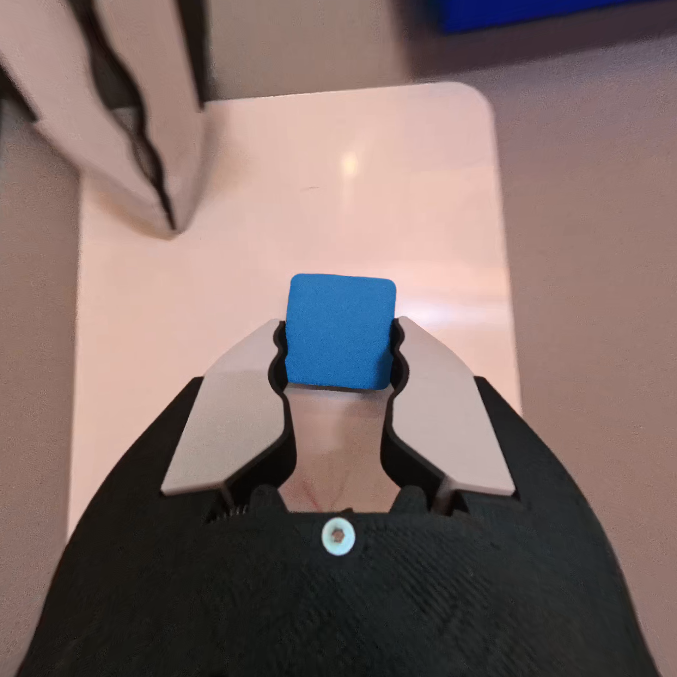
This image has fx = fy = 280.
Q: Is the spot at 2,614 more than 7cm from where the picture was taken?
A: Yes.
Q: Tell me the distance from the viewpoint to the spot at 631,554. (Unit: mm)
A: 133mm.
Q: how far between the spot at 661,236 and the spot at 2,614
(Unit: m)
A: 0.388m.
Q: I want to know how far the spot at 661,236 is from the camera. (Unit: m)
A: 0.145m.
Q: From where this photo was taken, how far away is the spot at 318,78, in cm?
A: 16.3cm.
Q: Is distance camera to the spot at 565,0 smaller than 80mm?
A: No.
